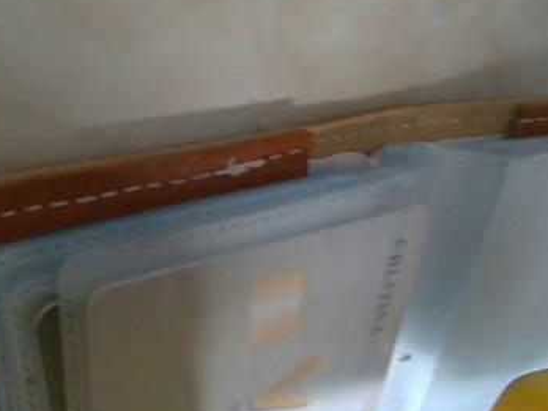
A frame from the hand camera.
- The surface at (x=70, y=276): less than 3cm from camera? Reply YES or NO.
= NO
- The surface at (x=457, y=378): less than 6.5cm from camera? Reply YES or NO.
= NO
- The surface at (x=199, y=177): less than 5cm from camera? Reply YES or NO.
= NO
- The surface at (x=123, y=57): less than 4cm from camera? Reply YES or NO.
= NO
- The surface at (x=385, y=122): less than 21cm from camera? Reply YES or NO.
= YES
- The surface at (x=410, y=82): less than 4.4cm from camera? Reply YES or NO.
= NO
